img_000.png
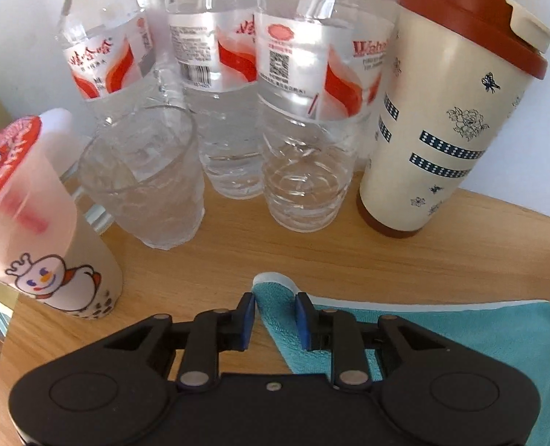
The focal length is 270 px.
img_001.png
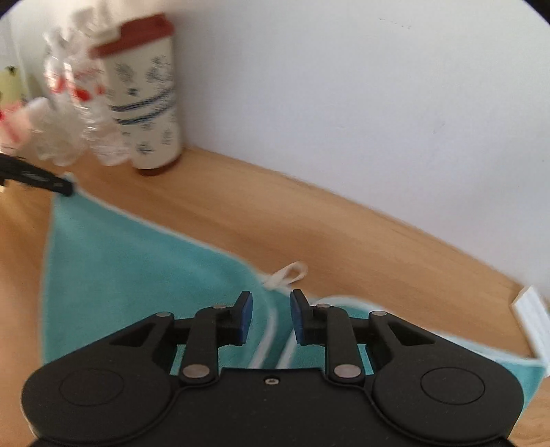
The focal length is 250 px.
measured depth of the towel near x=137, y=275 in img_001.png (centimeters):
22.7
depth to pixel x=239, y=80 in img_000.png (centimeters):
15.7
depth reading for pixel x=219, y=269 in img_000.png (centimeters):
22.5
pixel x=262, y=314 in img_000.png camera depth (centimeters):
18.8
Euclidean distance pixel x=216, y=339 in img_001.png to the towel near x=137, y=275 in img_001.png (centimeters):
19.1
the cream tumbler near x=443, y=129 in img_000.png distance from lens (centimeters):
13.2
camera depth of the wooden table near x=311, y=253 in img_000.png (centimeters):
23.4
